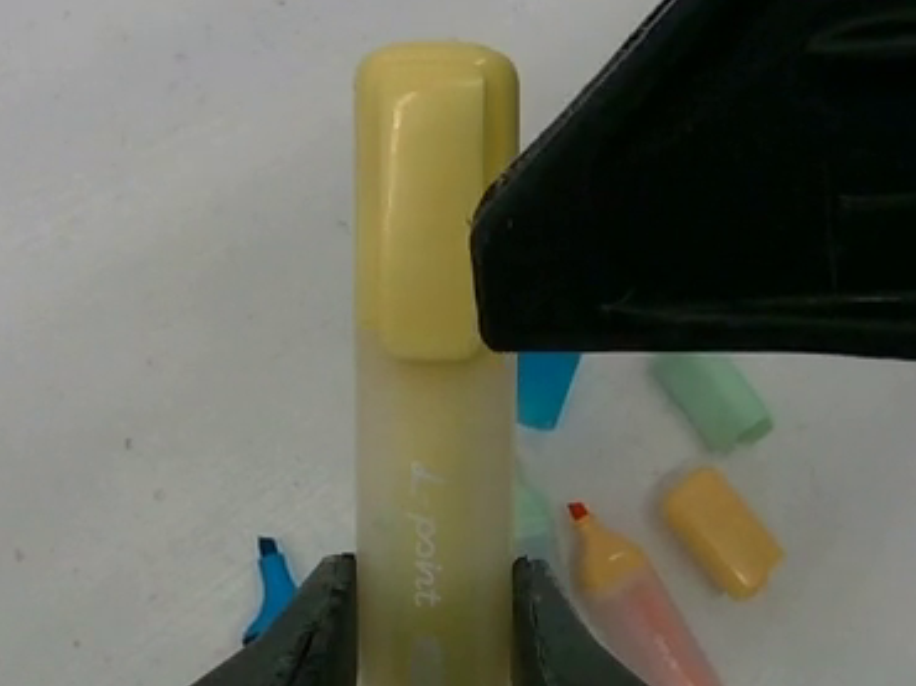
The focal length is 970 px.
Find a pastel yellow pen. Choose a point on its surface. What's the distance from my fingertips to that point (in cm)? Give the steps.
Where the fingertips would meet: pixel (452, 576), depth ≈ 14.8 cm
Pastel yellow pen: pixel (436, 105), depth ≈ 12.8 cm
Ahead = object depth − fingertip depth = 12.8 − 14.8 = -2.0 cm
Right of the fingertips ≈ -0.1 cm
Down from the fingertips ≈ -6.6 cm
Straight-line distance = √(ahead² + right² + down²) = √((-2.0)² + (-0.1)² + (-6.6)²) = 6.9 cm
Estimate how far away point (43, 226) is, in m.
0.309
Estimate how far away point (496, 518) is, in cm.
13.6
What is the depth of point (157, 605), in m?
0.282
